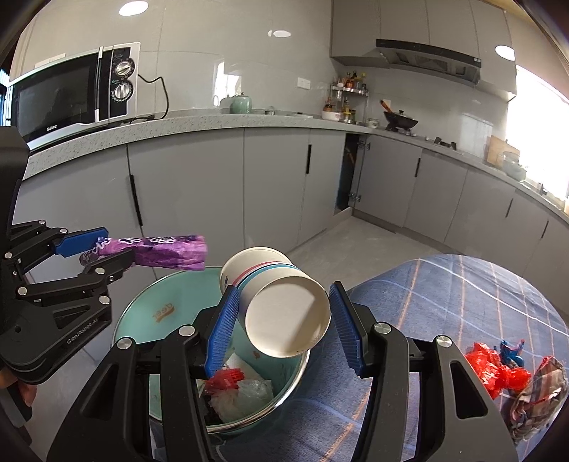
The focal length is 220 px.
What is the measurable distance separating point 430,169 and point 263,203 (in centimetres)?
125.2

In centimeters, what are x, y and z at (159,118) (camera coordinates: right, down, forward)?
(-61.4, -55.7, 85.1)

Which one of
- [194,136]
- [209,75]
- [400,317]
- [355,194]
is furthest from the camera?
[355,194]

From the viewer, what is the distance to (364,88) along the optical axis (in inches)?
68.34

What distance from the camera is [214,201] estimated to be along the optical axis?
0.702 m

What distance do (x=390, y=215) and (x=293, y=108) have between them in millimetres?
1162

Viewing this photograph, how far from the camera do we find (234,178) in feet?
2.391

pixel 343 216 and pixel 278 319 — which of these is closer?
pixel 278 319

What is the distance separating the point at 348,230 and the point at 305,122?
96.9cm

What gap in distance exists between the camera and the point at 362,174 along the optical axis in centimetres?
166.6

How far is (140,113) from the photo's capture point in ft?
2.581

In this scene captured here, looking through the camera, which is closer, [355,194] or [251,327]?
[251,327]

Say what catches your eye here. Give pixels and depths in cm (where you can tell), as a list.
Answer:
- bin (142,302): 22.6 cm
- red plastic bag (498,370)
- microwave (74,92)
- wrapper (167,249): 16.7 cm
- crumpled checked cloth (537,395)
- white paper cup (288,316): 11.3 cm

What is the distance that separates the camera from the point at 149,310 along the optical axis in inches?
9.29

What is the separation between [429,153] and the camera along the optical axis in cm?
125.0

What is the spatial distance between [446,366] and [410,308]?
0.653 feet

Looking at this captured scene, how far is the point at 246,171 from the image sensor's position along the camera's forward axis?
0.756 metres

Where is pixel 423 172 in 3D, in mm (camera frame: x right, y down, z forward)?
(1018, -426, 1333)
